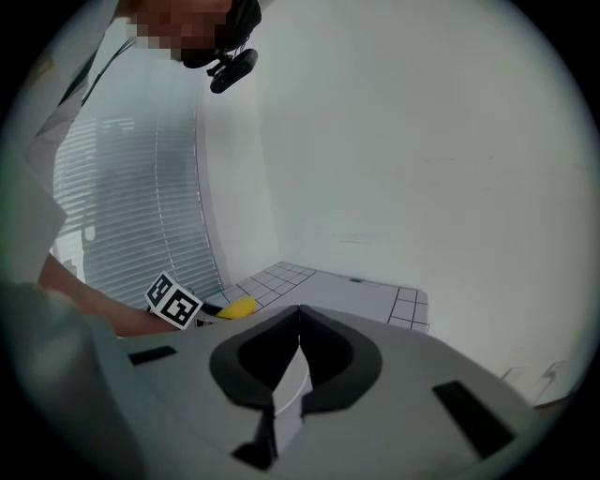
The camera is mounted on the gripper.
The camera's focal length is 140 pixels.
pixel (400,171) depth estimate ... 28 cm
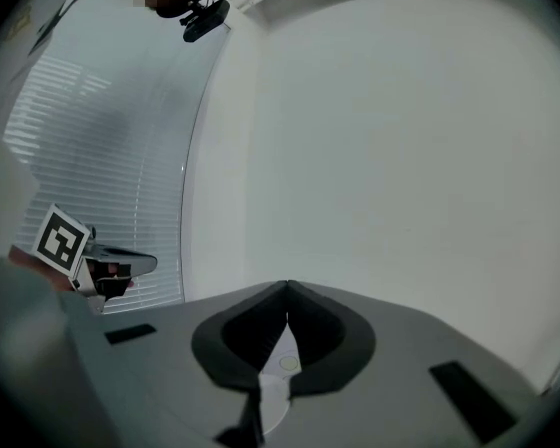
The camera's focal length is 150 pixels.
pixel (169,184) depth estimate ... 46 cm
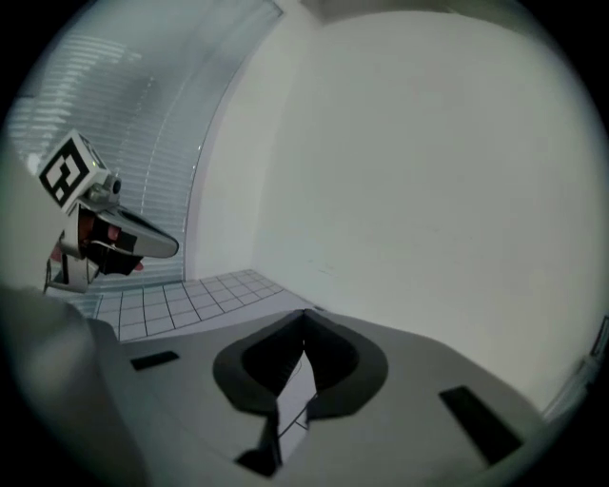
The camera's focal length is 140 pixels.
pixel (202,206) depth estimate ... 43 cm
